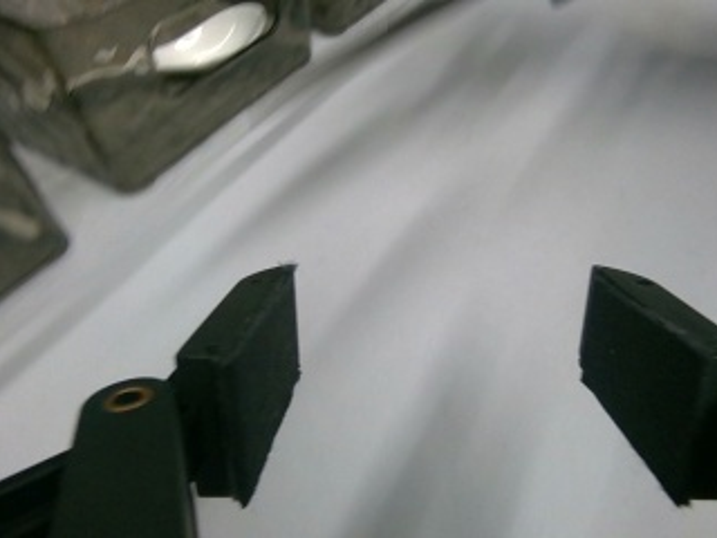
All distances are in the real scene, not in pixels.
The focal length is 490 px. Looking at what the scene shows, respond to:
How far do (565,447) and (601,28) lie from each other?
315 millimetres

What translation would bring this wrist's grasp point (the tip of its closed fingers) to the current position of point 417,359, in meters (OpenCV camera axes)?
(0.003, 0.026, 0.066)

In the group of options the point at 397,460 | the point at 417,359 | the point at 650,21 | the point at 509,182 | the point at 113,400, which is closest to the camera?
the point at 113,400

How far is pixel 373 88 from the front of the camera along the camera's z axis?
288 millimetres

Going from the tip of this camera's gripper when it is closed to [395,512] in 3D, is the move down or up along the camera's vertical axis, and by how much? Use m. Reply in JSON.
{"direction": "down", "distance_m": 0.066}

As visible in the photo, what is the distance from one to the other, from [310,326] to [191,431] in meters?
0.12

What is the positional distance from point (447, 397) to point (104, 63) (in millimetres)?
177

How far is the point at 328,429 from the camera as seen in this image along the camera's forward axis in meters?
0.16

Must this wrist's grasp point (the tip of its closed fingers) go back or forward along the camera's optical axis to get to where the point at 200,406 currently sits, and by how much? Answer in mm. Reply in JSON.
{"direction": "back", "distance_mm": 41}

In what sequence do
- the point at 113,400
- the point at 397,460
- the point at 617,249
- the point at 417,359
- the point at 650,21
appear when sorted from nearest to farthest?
the point at 113,400, the point at 397,460, the point at 417,359, the point at 617,249, the point at 650,21

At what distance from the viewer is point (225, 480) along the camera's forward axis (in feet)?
0.24

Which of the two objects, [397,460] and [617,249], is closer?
[397,460]

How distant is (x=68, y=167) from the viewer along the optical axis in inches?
9.46

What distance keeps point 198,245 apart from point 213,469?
15.1 cm

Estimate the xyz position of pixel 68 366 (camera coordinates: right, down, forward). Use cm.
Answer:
(-10.1, 3.4, 17.8)

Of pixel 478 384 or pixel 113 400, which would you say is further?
pixel 478 384

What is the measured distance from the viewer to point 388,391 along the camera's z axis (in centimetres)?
17.1

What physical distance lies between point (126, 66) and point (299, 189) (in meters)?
0.08

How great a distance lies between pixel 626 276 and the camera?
8.9 centimetres

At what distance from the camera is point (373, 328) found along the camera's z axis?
0.19m

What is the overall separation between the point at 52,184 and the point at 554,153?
0.25 metres

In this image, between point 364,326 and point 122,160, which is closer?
point 364,326

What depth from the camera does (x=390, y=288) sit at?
0.20 meters

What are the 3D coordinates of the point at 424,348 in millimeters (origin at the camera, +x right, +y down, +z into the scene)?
(25, 30, 181)

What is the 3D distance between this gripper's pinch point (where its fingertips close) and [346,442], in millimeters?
72

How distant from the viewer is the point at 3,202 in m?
0.18

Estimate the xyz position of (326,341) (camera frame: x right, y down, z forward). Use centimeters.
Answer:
(-1.2, 2.7, 18.3)
